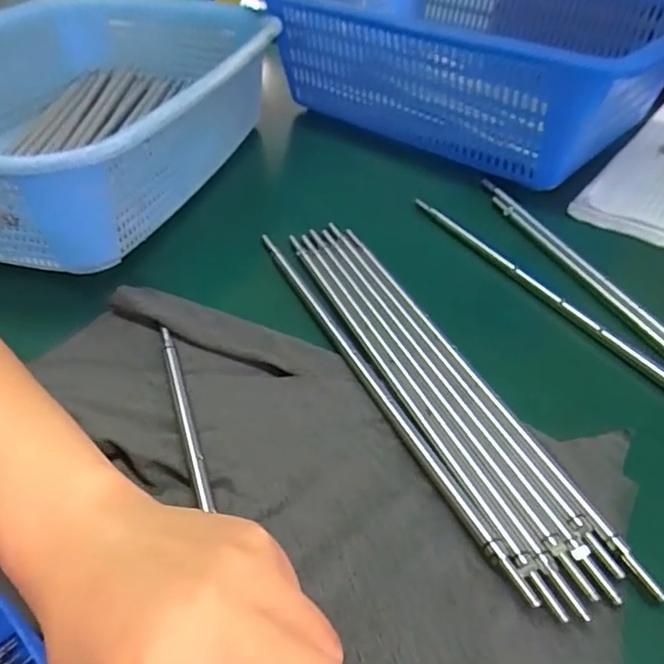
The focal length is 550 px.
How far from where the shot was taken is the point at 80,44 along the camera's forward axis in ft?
1.648

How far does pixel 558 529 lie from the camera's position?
224mm

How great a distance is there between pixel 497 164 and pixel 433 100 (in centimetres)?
7.8

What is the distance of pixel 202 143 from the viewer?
418 mm

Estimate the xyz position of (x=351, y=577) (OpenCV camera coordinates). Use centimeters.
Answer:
(0.8, 9.7, 21.3)

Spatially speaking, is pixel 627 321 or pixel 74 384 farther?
pixel 627 321

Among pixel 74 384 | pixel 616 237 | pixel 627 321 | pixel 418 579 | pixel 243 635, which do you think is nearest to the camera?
pixel 243 635

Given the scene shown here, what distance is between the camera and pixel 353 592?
209mm

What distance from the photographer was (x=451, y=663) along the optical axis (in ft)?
0.618

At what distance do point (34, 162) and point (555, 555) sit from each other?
0.985ft

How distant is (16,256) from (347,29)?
0.305m

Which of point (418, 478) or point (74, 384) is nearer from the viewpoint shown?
point (418, 478)

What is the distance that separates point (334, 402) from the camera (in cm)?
27.8

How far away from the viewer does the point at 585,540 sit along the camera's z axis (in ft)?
0.726

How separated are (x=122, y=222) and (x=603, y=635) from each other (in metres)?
0.328

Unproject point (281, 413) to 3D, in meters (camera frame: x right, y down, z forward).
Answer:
(-0.025, 0.041, 0.272)

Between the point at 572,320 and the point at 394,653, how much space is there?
0.220m

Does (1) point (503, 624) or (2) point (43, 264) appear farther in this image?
(2) point (43, 264)

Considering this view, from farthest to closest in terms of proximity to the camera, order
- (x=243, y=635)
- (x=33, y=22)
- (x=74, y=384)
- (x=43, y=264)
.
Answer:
(x=33, y=22) > (x=43, y=264) > (x=74, y=384) > (x=243, y=635)

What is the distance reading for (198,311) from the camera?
1.038 ft

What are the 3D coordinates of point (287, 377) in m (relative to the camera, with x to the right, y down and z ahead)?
(-0.024, 0.024, 0.289)

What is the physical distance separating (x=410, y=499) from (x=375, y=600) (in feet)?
0.155

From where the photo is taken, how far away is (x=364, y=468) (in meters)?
0.251
